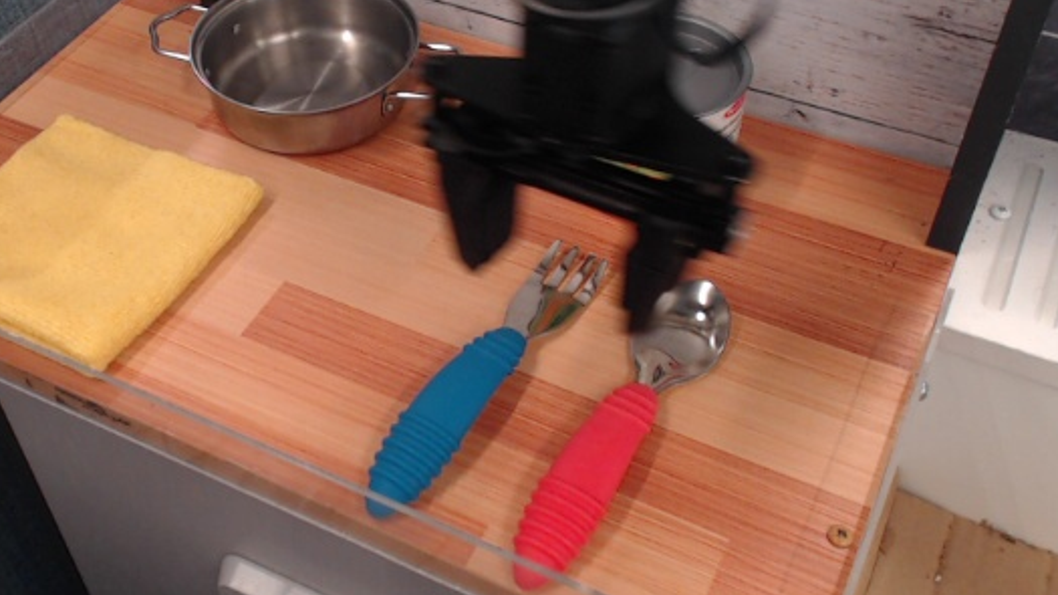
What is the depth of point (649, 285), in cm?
35.3
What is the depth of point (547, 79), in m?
0.329
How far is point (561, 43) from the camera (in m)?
0.319
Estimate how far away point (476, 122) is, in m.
0.362
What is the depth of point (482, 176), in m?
0.368
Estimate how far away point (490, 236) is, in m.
0.392
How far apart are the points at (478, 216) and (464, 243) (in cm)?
1.3
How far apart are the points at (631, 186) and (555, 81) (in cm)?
4.2
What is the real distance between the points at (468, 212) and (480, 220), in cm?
0.7
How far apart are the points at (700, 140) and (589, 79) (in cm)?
3.8
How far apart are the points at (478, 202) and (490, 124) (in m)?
0.024
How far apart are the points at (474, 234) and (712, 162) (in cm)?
8.4
